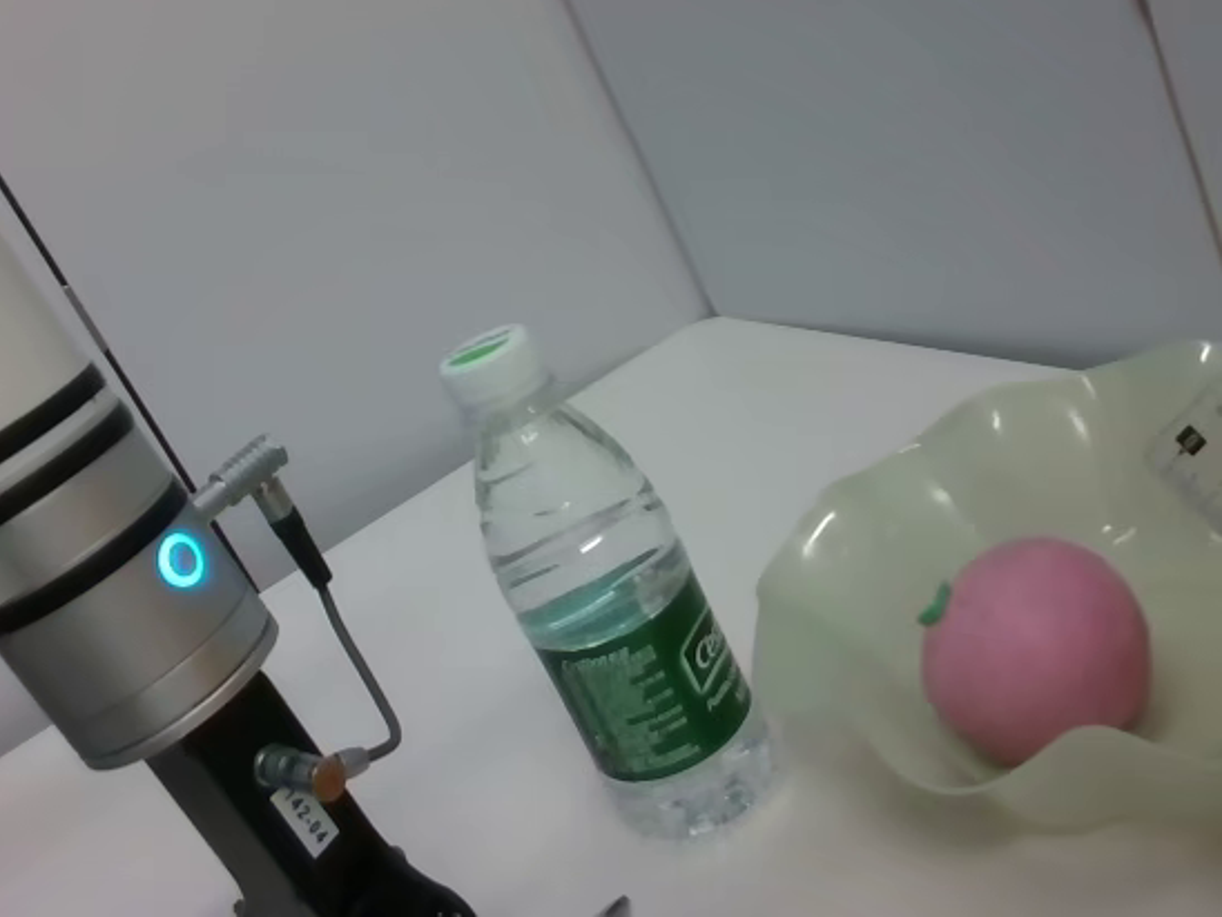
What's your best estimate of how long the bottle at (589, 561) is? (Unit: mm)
181
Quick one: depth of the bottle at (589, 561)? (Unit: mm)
421
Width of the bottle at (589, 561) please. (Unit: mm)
57
